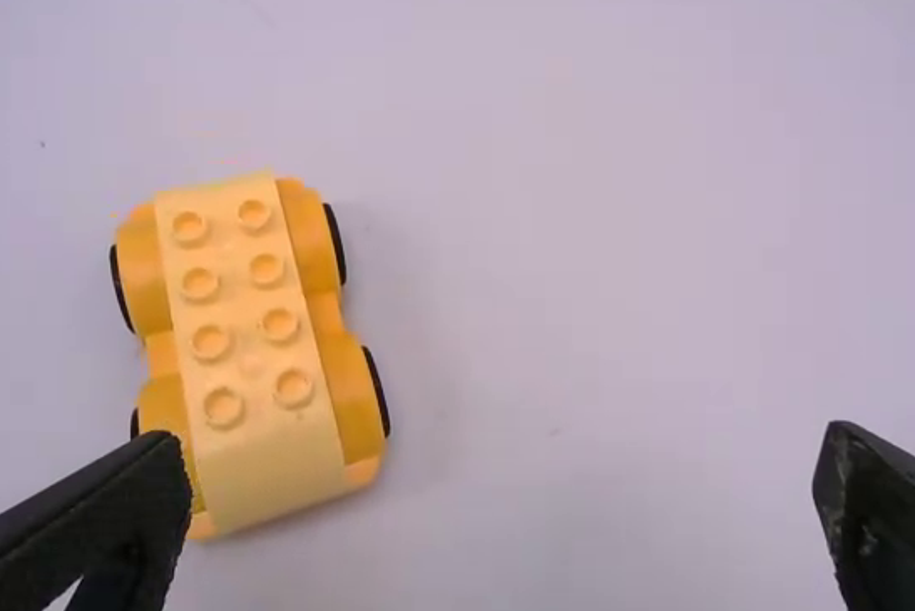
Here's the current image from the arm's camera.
- end effector to the studded yellow block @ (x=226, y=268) axial (centimeters): 7.3
- required lateral move for the studded yellow block: left
